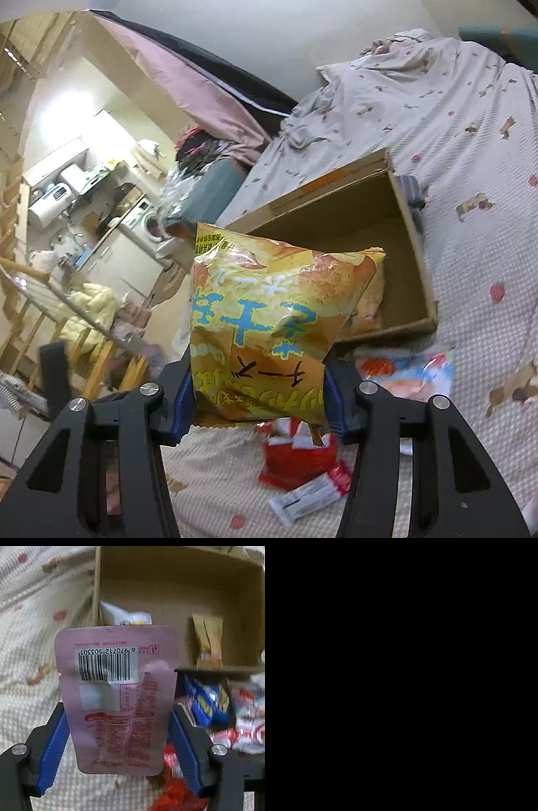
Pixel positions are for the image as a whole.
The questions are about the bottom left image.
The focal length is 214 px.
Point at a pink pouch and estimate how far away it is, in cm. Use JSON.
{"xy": [116, 695], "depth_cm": 10.2}
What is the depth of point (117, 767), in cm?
12.1
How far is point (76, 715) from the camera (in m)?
0.10
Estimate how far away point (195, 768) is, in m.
0.07
